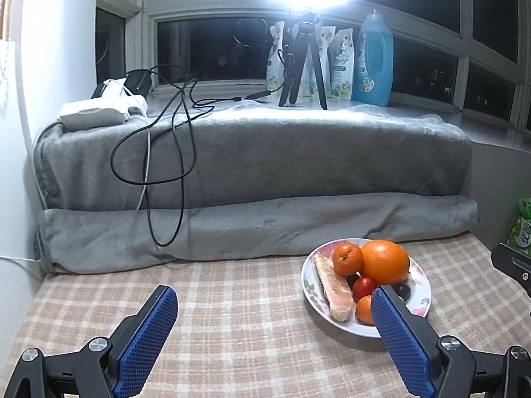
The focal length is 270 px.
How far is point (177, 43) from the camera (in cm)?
90.9
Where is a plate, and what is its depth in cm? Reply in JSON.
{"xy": [419, 302], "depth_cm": 29.9}
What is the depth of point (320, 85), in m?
0.481
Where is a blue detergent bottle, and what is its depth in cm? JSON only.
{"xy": [375, 42], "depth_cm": 60.5}
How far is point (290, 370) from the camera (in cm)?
25.5
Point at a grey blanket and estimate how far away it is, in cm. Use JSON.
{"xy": [75, 242], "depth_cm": 34.5}
